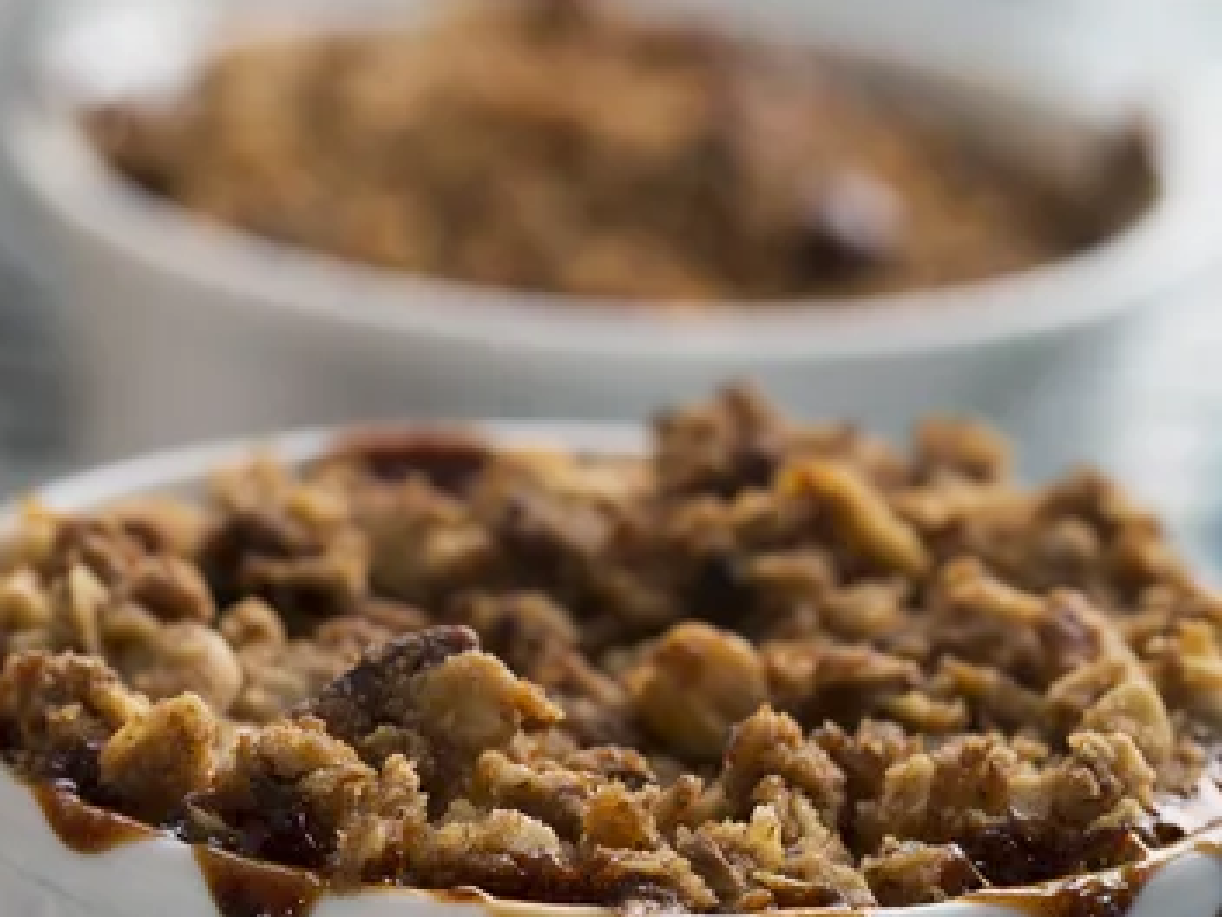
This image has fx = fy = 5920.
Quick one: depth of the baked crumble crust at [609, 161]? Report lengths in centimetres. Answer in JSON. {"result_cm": 48.0}
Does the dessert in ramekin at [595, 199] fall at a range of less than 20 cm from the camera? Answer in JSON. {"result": false}
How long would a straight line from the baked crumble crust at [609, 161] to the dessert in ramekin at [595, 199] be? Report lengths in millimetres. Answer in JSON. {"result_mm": 3}
